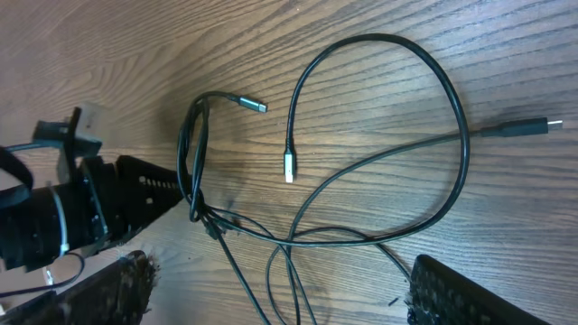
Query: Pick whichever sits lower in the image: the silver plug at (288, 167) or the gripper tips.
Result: the gripper tips
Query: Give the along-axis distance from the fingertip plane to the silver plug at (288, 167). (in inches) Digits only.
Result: 7.5
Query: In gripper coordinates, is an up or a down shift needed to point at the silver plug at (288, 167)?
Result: down
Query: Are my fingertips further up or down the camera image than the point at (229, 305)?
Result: up
